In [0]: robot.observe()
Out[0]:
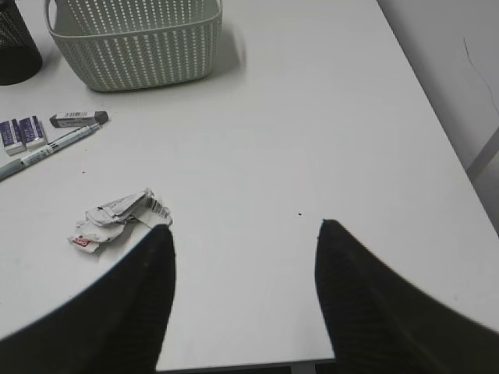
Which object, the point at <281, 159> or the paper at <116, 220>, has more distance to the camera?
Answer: The point at <281, 159>.
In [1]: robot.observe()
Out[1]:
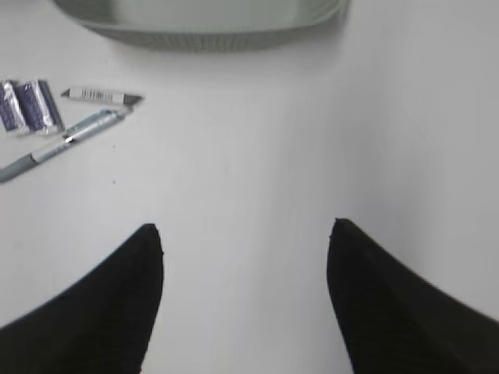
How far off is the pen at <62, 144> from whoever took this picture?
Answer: 33.9 centimeters.
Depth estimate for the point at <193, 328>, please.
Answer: 36.9 centimeters.
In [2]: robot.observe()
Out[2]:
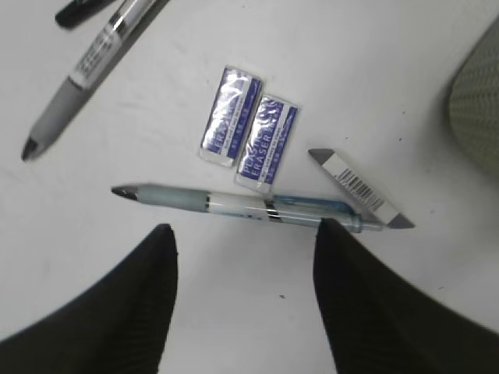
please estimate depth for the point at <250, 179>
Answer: 20.0 centimeters.
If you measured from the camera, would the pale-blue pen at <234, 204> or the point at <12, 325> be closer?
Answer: The pale-blue pen at <234, 204>.
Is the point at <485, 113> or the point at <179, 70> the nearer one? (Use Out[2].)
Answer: The point at <485, 113>.
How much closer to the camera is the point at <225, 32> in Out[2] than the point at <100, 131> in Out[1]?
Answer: 15.3 centimeters.
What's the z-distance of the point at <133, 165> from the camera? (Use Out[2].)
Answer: 21.0 centimeters.
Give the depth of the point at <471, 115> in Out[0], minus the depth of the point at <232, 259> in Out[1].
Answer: 9.5 centimeters.
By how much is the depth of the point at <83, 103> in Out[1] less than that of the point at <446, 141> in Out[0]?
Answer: 10.2 centimeters.
